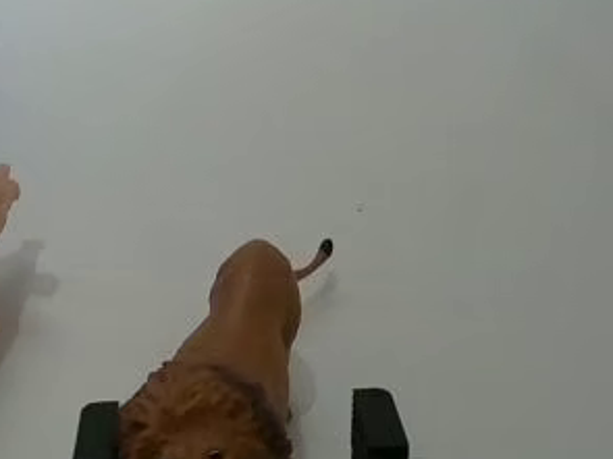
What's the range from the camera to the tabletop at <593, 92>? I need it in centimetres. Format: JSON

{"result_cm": 34.0}

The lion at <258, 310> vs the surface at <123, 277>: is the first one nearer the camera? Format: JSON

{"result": true}

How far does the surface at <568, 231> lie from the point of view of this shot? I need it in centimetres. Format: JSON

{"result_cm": 28.7}

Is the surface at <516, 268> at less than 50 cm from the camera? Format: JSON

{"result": true}

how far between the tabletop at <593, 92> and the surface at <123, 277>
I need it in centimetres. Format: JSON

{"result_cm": 20.3}

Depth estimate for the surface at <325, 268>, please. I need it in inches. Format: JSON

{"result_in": 10.5}

